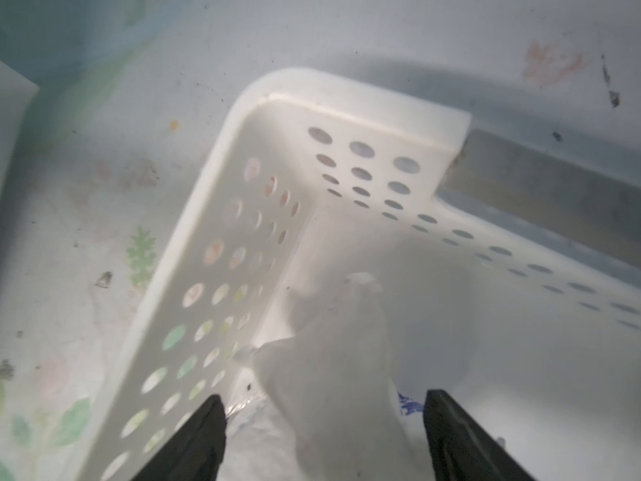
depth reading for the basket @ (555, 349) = 13.1 cm
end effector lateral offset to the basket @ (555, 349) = Right: 11.4 cm
